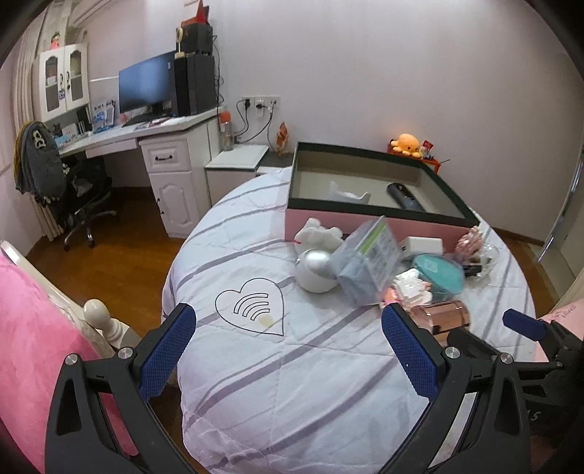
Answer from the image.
1. A hand reaching in from which edge of the photo is less likely to knock the dark remote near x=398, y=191, left or right?
left
2. Under the rule 'ignore the white-and-silver ball unless it is the nearer of it and the dark remote to the lens', is the white-and-silver ball ignored?
no
3. Suppose the photo fades out column by column, beginning on the right. Is the dark remote gone before the middle of the picture?
yes
4. If a flash went off at the camera, which object would its light reach first, the dark remote or the white-and-silver ball?
the white-and-silver ball
5. In a top-to-bottom list of what's in the photo, would the white-and-silver ball be placed ahead of the dark remote?
no
6. For a loop over y counting up from 0 in top-left-origin pixel coordinates, which is reached first, the white-and-silver ball or the dark remote?
the dark remote
